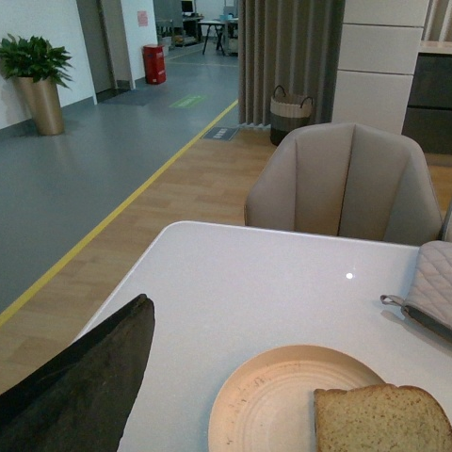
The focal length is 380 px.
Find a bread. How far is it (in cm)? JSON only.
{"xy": [385, 418], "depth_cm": 39.9}
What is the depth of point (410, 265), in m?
0.73
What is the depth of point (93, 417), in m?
0.07
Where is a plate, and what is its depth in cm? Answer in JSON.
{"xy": [255, 396], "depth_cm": 45.5}
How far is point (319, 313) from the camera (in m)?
0.60
